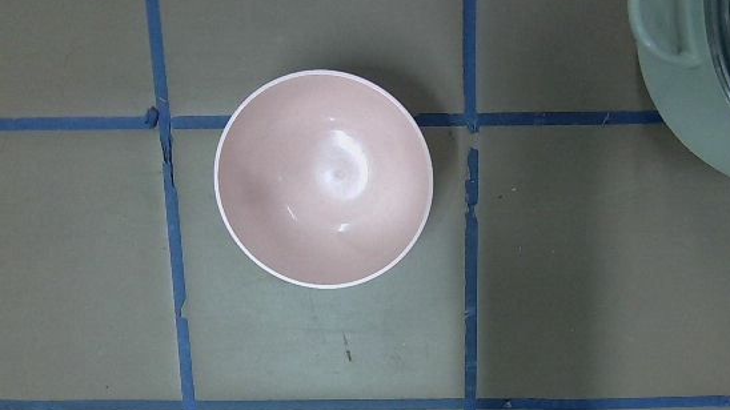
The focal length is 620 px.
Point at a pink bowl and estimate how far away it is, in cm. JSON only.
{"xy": [324, 169], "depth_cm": 47.8}
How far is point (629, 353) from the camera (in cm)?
51.7
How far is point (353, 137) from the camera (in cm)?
47.1
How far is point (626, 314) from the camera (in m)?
0.510
